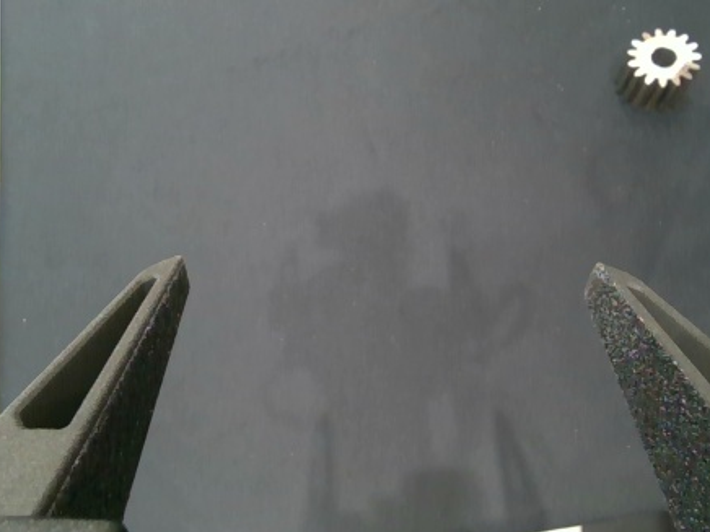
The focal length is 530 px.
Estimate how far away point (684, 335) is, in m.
0.098
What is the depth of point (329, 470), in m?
0.310
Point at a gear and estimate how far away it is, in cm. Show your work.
Position in the image: (663, 56)
Edge pixels: (630, 58), (690, 81)
Span in the image = √((690 − 630)² + (81 − 58)²) = 64 px
Real span ≈ 3.7 cm
Depth = focal length × real span / span in the image = 530 × 3.7 / 64 = 30.6 cm
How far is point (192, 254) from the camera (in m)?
0.360
